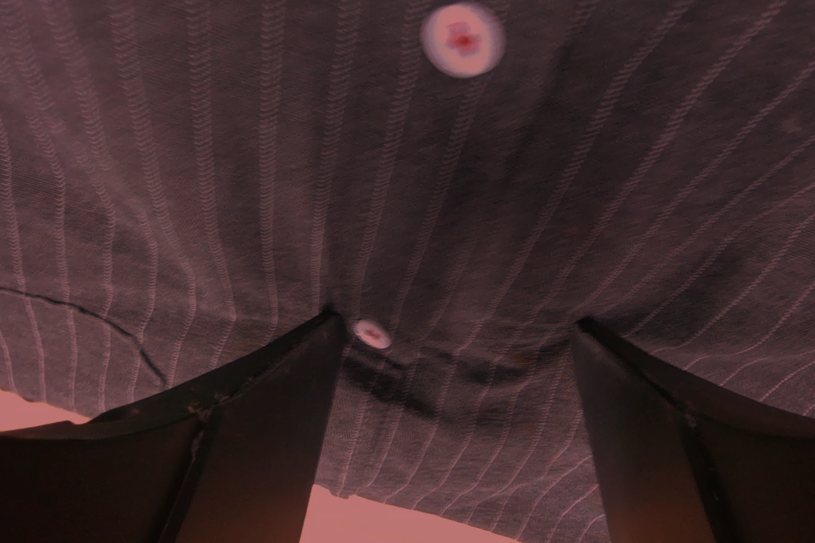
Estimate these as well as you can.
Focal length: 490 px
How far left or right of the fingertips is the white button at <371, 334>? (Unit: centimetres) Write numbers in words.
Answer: left by two centimetres
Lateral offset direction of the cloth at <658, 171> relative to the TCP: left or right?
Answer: right
